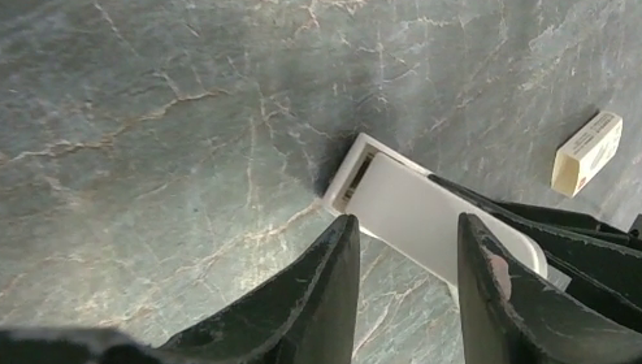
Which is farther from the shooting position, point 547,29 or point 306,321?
point 547,29

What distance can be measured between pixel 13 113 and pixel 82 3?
0.026 m

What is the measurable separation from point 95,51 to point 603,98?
305 millimetres

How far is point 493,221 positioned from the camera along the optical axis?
6.38 inches

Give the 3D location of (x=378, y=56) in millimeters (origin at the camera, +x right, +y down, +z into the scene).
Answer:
(19, -41, 180)

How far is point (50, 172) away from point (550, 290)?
0.346 ft

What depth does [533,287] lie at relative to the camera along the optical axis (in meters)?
0.090

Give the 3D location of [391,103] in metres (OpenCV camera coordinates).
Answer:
(0.025, -0.028, 0.195)

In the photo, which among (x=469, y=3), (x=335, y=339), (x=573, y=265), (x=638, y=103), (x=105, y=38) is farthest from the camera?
(x=638, y=103)

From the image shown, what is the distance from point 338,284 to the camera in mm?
106

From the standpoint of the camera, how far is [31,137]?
12.5 cm

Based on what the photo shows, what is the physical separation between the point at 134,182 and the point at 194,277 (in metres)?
0.040

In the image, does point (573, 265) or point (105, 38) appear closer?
point (105, 38)

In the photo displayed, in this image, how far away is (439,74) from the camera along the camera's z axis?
0.674 feet

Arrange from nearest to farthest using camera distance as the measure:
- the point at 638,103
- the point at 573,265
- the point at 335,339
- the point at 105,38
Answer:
the point at 335,339 → the point at 105,38 → the point at 573,265 → the point at 638,103

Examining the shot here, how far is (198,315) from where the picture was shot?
0.181 m

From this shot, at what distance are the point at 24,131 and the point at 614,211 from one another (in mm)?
465

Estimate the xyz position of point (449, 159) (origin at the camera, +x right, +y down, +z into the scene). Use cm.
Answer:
(5.5, -1.0, 23.7)

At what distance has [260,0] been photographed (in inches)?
5.62

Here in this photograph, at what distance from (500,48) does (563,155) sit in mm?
117

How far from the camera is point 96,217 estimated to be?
143mm

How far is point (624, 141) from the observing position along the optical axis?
15.71 inches

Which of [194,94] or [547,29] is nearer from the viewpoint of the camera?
[194,94]
